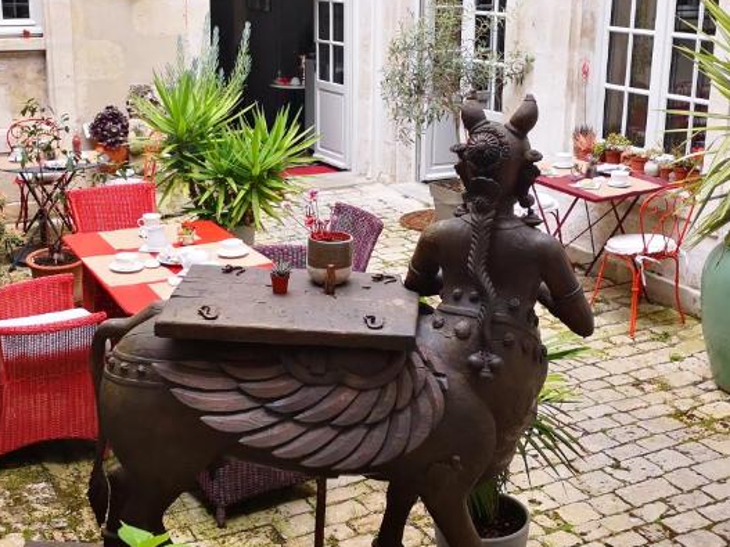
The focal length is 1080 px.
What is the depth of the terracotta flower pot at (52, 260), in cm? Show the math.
Opposite edges: (25, 265), (79, 259)
Real size ≈ 33.2 cm
Apparent size = √((79 - 25)² + (265 - 259)²) = 54 px
Depth = focal length × real size / apparent size = 1080 × 33.2 / 54 = 664.0 cm
